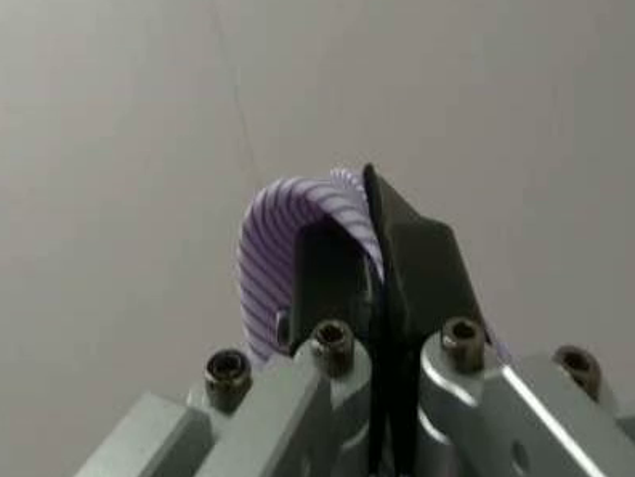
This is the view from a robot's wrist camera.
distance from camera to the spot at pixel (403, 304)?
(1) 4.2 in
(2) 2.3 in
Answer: (1) 4.2 in
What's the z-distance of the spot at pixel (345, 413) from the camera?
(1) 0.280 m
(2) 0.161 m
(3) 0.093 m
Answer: (3) 0.093 m
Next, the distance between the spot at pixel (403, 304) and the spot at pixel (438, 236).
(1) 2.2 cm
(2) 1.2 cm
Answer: (1) 2.2 cm
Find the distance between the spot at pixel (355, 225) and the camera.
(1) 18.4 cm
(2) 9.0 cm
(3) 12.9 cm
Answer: (3) 12.9 cm
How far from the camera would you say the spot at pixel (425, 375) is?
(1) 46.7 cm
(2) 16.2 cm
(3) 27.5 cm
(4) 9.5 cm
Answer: (4) 9.5 cm
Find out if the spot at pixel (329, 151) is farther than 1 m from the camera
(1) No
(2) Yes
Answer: (1) No
